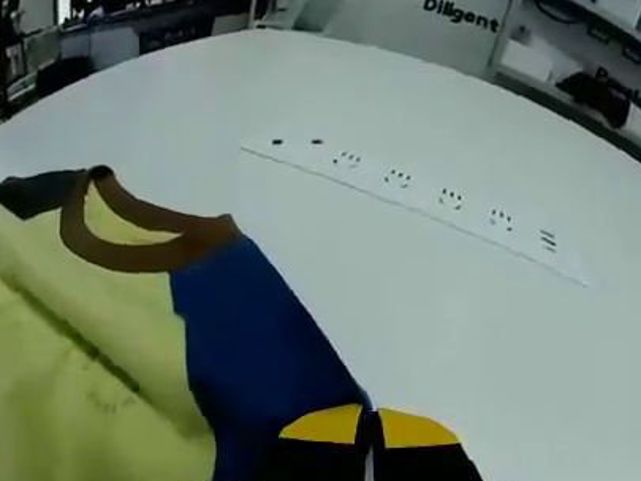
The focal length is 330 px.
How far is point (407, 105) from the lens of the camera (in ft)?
1.249

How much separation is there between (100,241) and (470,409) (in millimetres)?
206

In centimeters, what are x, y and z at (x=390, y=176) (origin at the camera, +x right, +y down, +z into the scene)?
(5.2, -4.9, 24.4)

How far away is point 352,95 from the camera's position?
380 mm

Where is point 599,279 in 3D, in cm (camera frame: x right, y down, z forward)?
(20.8, 2.7, 18.6)

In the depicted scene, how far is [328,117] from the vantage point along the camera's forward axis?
0.317m

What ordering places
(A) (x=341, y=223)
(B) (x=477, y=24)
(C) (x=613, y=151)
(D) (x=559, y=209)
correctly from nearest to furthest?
(A) (x=341, y=223) → (D) (x=559, y=209) → (C) (x=613, y=151) → (B) (x=477, y=24)

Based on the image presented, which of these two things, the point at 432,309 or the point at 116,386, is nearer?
the point at 116,386

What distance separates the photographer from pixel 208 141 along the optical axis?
0.260m

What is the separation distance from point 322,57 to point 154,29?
1.611 m

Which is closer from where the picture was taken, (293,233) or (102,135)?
(293,233)

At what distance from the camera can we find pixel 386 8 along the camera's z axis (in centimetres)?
190.0

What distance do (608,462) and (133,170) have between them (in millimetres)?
353

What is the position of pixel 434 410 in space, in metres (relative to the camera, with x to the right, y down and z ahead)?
(0.045, 0.070, 0.118)

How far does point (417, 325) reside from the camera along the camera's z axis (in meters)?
0.149

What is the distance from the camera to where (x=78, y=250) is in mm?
153

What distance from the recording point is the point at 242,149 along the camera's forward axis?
0.835 feet

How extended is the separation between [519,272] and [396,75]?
44.1 centimetres

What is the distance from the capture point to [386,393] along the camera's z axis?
0.123 metres

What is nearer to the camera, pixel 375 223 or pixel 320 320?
pixel 320 320

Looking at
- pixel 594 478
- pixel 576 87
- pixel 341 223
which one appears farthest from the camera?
pixel 576 87

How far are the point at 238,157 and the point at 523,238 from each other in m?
0.220

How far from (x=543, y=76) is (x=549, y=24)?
26.97 inches
